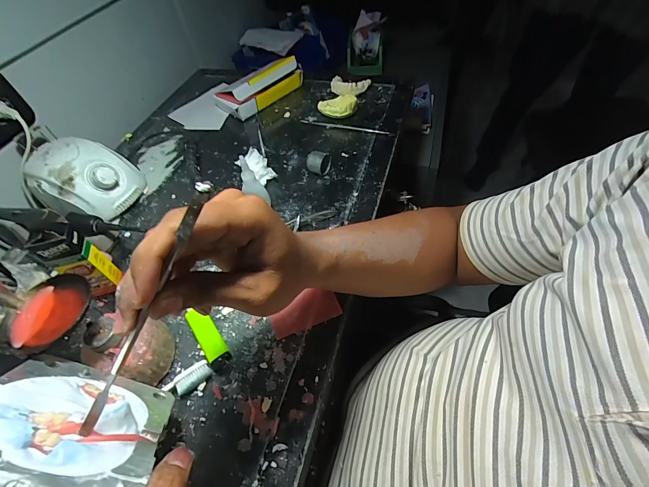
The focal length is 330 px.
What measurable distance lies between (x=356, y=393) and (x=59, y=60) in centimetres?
107.3

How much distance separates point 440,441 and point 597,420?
0.435 ft

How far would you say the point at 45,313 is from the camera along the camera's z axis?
277 millimetres

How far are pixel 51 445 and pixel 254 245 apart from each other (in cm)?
15.4

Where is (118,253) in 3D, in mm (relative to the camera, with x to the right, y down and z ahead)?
(-283, 13, 452)

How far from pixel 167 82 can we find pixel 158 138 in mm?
406

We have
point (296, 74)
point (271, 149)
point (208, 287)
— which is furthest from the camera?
point (296, 74)

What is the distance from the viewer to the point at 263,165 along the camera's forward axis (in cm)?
48.0

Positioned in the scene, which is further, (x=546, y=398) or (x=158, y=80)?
(x=158, y=80)

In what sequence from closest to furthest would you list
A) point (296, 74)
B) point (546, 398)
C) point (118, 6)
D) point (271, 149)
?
point (546, 398) → point (271, 149) → point (296, 74) → point (118, 6)

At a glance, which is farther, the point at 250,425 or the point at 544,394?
the point at 250,425

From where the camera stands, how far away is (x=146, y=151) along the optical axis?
57.8 cm

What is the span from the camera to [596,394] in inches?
7.51

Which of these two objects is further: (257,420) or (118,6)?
(118,6)

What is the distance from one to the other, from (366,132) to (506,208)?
0.905ft

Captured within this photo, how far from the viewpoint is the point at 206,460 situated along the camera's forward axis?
11.26 inches

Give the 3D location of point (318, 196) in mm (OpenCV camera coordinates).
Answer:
(-9, -66, 464)

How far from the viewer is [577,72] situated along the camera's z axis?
105.6cm

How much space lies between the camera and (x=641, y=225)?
0.706 feet

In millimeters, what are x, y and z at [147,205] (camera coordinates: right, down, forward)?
(-264, -57, 490)

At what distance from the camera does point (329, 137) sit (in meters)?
0.549

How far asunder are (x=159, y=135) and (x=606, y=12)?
1204mm

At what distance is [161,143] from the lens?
1.890 ft
